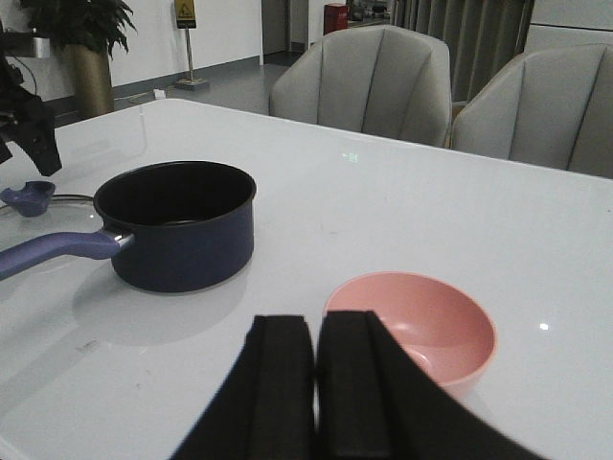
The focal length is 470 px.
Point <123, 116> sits 1.067 meters from the camera.
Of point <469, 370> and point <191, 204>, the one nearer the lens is point <469, 370>.
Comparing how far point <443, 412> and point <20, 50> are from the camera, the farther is point <20, 50>.
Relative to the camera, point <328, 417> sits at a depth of 0.079 meters.
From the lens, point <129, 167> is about 0.809 meters away.
